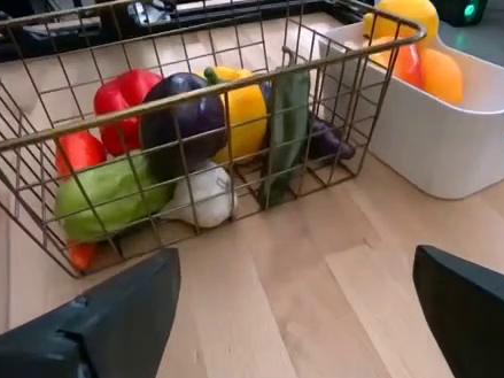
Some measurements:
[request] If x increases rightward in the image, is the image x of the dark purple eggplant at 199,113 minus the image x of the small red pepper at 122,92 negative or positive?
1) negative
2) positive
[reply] 2)
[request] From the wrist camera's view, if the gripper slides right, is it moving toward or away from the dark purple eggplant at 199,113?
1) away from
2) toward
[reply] 1)
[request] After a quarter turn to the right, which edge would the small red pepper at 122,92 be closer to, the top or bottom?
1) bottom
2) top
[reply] 2)
